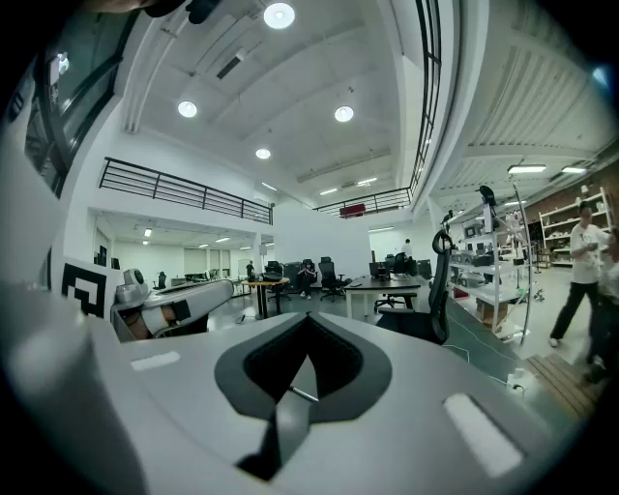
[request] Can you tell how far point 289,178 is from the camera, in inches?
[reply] 316.4 inches.
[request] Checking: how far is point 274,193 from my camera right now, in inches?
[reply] 342.0 inches.
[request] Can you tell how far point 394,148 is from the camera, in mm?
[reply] 5321 millimetres.
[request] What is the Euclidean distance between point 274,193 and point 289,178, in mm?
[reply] 1410 millimetres.
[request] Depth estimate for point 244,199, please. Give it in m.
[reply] 5.346 metres.
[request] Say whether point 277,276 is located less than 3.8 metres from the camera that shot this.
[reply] Yep.
